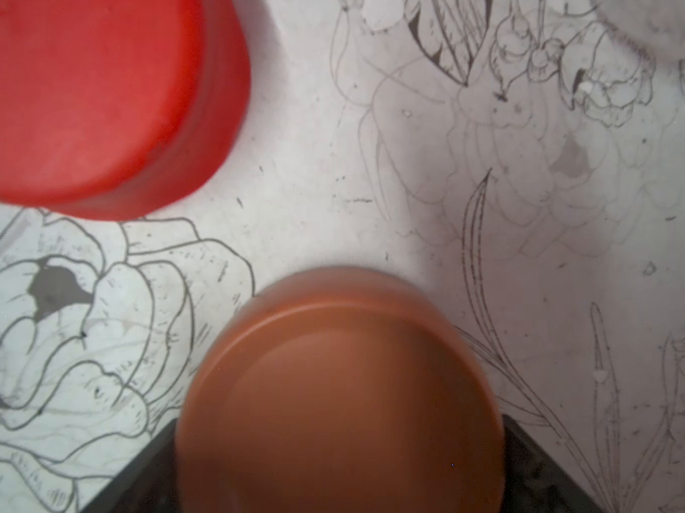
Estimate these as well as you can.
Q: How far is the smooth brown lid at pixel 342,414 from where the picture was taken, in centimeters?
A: 8.5 cm
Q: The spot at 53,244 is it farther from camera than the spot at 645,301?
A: no
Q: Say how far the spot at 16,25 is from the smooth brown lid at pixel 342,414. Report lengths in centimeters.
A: 9.7 cm
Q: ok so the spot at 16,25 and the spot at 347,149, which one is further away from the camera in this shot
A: the spot at 347,149
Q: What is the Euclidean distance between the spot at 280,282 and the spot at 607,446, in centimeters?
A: 12.8 cm
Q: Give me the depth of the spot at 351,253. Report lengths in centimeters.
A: 10.1 cm
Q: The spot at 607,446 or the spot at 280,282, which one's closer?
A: the spot at 280,282
